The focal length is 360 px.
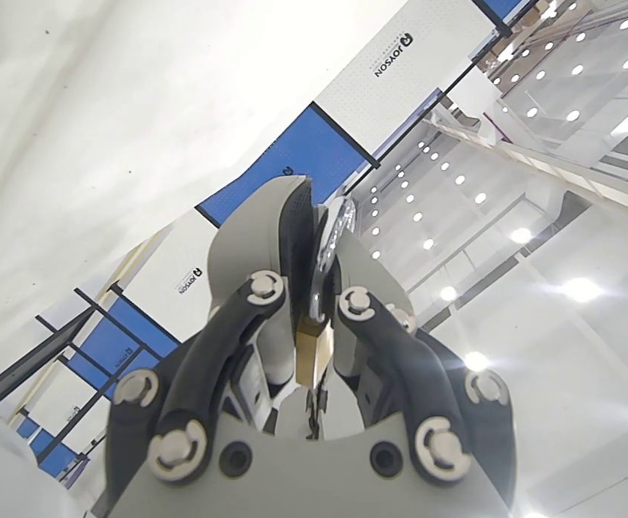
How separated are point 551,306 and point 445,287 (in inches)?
119.36

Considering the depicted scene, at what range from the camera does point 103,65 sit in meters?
0.10

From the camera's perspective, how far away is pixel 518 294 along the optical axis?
30.235ft

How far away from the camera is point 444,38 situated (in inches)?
102.06

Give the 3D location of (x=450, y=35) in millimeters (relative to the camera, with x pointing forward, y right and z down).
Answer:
(2575, 1074, -1747)

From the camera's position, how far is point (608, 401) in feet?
21.09

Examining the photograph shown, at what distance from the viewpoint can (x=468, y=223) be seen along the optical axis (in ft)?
35.26

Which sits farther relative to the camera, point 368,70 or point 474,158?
point 474,158

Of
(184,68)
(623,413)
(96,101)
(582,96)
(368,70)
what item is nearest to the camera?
(96,101)

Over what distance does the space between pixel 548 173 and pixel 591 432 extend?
6676 mm

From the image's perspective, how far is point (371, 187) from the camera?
41.960 feet

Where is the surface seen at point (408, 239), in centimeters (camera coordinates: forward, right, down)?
(1189.8, 313.1, -65.0)

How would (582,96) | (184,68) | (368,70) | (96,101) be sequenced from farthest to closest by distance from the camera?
(582,96) → (368,70) → (184,68) → (96,101)

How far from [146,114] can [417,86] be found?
311.0cm

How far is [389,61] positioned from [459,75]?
0.58 metres

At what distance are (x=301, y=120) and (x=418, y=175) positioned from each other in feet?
33.32

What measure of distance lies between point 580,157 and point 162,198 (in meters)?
11.73

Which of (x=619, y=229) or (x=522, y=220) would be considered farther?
(x=522, y=220)

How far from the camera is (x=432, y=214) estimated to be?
11596 mm

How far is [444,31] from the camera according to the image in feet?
8.43

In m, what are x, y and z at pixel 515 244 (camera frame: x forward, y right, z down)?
(9.886, 5.638, -0.383)

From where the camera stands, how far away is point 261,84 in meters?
0.25

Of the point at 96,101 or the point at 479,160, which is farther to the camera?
the point at 479,160
